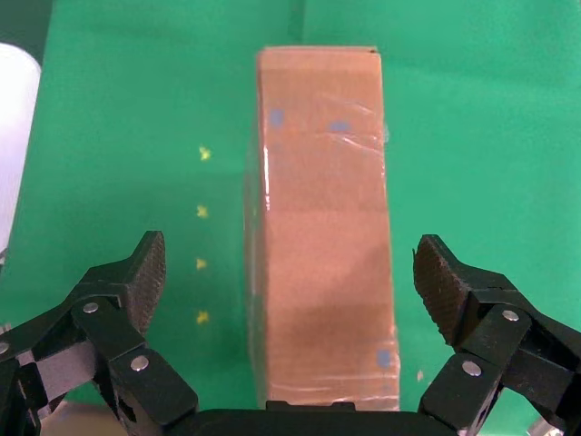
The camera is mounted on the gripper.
* **point (401, 61) depth value:** 30.6 cm.
* **point (418, 419) vs point (146, 191) nearer:** Point (418, 419).
* **depth to point (98, 223):** 26.7 cm.
* **depth reading for point (422, 151):** 29.8 cm.
